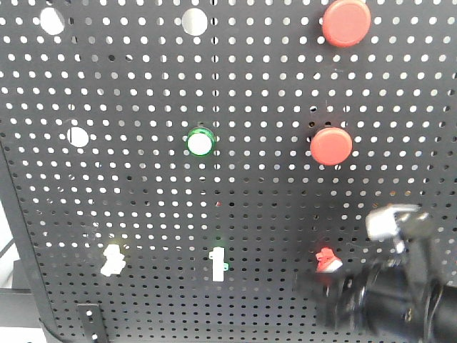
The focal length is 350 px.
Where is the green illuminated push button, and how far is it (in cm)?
(201, 141), 34.6 cm
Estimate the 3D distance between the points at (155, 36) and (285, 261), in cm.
28.9
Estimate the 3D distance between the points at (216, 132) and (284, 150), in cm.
7.3
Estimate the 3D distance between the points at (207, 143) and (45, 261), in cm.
27.0
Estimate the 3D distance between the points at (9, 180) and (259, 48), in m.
0.305
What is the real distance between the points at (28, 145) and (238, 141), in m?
0.221
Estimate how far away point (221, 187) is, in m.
0.385
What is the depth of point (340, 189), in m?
0.381
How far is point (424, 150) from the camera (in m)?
0.359
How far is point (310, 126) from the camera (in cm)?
35.0
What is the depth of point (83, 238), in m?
0.428
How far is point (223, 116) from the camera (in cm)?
34.8
